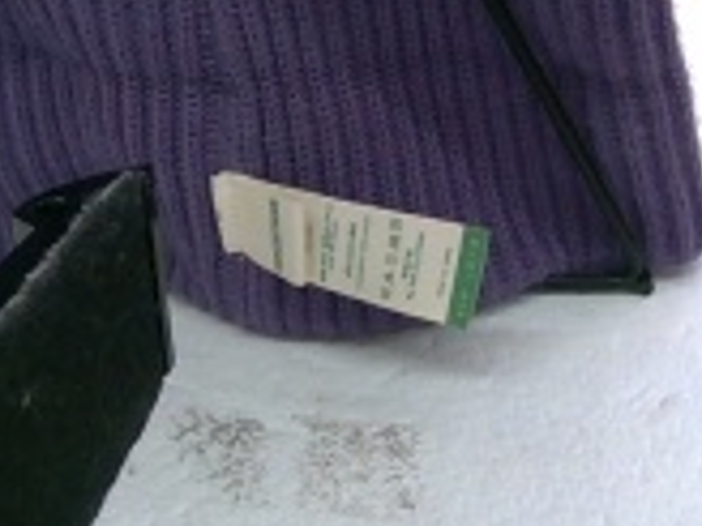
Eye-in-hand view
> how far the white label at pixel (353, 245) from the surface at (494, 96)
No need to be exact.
A straight line from the white label at pixel (353, 245) to the surface at (494, 96) would be 45 millimeters long.
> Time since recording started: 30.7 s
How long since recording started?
It has been 30.7 s since recording started.
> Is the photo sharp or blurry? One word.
Blurry
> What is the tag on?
The tag is on the ribbed knit fabric.
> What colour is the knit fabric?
The knit fabric is purple.
